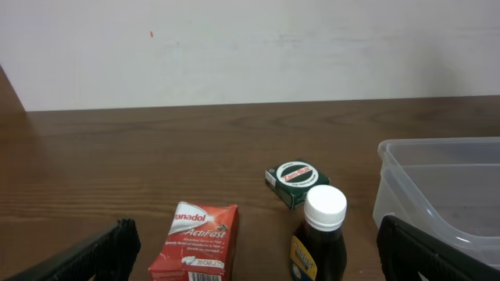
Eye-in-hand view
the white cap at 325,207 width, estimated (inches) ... 1.1
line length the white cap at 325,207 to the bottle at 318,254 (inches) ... 1.8
